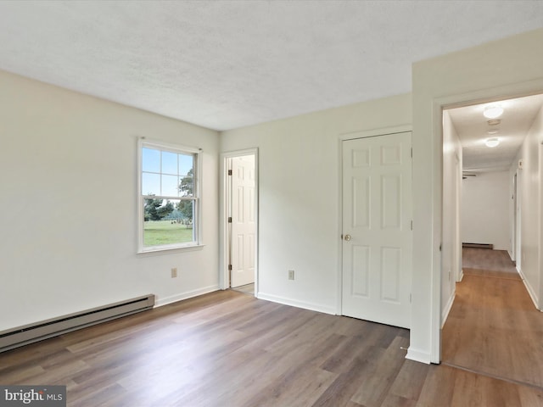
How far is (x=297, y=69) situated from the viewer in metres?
2.76

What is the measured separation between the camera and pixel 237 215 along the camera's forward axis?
5047mm

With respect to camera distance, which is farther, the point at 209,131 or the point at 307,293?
the point at 209,131

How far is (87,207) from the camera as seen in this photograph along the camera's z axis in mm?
3373

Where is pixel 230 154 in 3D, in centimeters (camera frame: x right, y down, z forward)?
(-63, -75, 478)

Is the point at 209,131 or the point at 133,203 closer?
the point at 133,203

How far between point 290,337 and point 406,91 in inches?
110

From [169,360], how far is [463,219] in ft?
33.6

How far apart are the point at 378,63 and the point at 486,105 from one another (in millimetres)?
1724

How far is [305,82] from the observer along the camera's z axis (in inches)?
119

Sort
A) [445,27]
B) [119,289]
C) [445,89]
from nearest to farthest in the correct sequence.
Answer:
1. [445,27]
2. [445,89]
3. [119,289]

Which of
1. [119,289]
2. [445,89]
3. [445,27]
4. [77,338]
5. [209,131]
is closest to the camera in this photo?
[445,27]

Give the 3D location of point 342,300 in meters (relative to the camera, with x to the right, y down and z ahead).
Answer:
(0.84, 1.16, 3.70)

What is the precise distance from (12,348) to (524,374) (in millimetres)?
4296

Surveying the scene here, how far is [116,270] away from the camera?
3.62 m

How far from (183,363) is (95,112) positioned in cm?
276

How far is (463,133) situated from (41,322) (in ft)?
19.3

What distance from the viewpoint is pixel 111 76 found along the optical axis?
2881mm

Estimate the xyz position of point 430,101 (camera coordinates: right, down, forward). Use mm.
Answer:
(1324, -851, 2586)

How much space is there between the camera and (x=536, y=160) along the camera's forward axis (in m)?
4.09

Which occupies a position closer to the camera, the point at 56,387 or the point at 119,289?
the point at 56,387

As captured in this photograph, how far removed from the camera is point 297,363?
258 centimetres

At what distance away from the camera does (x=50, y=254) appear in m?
3.08
